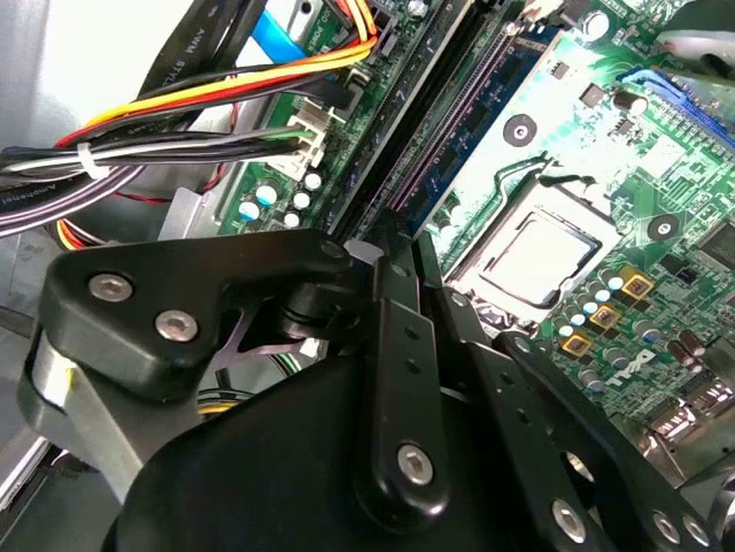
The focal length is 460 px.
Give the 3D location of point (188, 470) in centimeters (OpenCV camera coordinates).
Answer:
(-2.2, 2.5, 5.7)

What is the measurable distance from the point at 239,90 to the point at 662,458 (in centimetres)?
26.3

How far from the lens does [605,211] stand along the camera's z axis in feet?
0.578

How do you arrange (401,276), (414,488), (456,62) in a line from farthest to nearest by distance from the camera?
(456,62), (401,276), (414,488)

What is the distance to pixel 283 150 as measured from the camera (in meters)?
0.135

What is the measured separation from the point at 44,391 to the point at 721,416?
27.6 cm

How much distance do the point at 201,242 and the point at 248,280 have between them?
1.3 centimetres

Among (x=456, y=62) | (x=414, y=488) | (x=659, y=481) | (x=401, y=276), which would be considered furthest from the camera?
(x=456, y=62)

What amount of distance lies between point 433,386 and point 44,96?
19.0cm

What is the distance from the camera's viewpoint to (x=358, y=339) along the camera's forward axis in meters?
0.102

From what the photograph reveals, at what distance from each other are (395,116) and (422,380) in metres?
0.091

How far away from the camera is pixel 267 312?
108mm

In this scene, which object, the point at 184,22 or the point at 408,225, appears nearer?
the point at 184,22

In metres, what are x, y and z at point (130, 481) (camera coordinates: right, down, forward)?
(-0.033, 0.029, 0.063)

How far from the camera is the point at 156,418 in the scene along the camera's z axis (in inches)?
2.67

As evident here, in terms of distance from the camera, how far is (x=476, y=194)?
0.174 metres

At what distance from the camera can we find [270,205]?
6.84 inches

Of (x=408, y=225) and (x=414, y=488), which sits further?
(x=408, y=225)

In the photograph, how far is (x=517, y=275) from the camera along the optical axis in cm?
18.9

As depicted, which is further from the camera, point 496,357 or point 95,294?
point 496,357

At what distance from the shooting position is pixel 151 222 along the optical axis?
198 mm

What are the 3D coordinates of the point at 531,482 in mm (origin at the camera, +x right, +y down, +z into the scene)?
(26, 33, 70)

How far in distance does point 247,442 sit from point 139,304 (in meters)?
0.028
